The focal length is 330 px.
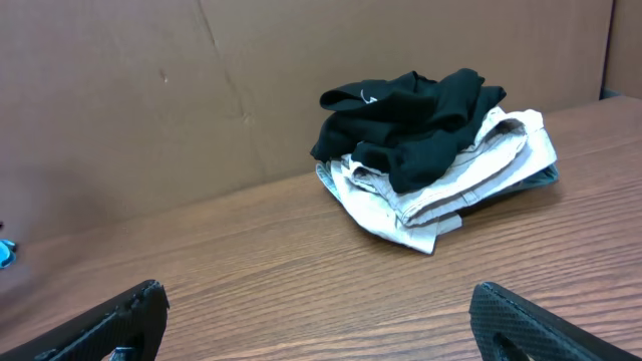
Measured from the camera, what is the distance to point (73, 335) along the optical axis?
0.062 metres

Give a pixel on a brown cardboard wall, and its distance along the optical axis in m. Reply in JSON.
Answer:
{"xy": [201, 90], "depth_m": 0.561}

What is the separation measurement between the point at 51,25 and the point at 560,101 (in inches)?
35.00

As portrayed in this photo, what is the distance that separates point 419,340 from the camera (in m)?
0.273

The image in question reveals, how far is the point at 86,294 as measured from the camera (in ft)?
1.521

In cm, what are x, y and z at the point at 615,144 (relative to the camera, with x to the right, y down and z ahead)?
(41.8, -4.8, 45.3)

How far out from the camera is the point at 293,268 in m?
0.399

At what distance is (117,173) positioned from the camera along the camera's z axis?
0.621 m

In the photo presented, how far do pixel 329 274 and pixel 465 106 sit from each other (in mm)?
255

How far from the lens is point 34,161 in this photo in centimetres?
59.8

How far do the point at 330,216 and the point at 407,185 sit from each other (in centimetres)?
16.2

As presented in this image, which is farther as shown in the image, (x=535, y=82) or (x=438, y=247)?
(x=535, y=82)

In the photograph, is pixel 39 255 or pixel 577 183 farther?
pixel 39 255

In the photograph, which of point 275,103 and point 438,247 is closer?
point 438,247

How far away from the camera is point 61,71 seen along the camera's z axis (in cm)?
52.6

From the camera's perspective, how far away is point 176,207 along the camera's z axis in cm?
66.3

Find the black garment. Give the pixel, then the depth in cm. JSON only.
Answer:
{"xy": [416, 114], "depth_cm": 38.6}

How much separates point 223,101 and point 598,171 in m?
0.563

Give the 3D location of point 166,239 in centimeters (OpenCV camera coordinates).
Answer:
(-26.0, 10.3, 55.4)
